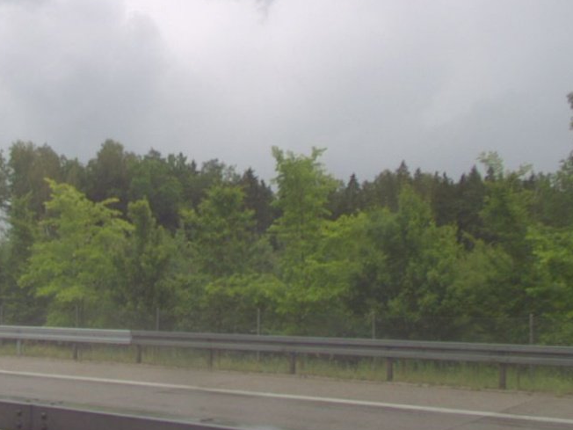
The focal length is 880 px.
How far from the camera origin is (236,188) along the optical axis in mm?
23068

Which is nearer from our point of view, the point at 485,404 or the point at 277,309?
the point at 485,404

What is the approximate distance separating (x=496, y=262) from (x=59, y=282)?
1203 centimetres

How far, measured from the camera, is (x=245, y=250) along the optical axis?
22.7m

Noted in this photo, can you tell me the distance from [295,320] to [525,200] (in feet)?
18.7

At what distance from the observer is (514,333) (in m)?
19.1

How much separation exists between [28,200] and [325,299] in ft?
38.0

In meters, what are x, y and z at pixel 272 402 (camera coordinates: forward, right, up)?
(13.51, -0.22, -2.79)

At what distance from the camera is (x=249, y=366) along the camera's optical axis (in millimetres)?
20274

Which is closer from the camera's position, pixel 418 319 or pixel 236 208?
pixel 418 319

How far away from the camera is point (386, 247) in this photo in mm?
20192

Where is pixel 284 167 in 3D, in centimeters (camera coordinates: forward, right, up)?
(2209, -12, 112)

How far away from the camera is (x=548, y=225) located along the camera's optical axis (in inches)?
758

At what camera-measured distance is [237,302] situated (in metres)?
22.0

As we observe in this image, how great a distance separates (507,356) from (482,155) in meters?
5.41

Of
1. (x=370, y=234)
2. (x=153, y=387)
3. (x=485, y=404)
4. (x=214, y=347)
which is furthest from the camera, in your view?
(x=370, y=234)

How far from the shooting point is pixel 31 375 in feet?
56.1

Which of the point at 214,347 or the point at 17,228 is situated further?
the point at 17,228

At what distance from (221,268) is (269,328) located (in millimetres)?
2117

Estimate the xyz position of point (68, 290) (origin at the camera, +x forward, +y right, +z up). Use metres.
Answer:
(24.39, -6.19, -2.07)

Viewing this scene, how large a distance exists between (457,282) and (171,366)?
6290 mm

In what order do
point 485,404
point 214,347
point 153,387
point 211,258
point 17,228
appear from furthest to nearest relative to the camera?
point 17,228 → point 211,258 → point 214,347 → point 153,387 → point 485,404

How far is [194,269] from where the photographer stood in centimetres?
2352
